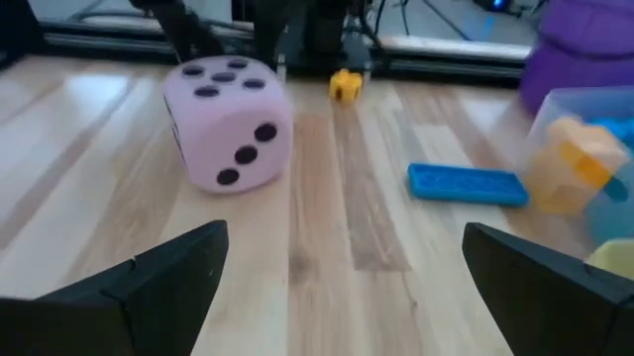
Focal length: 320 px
**Is the pink die near <228, 121> located more distant from the camera compared to the small yellow block near <345, 86>?**
No.

**Is the point at <24, 242> further back in the scene than the point at <538, 149>?**
No.

**please estimate depth for the point at <254, 143>
In centimetres, please. A rough figure will do. Tell me briefly.**
It's about 23 cm away.

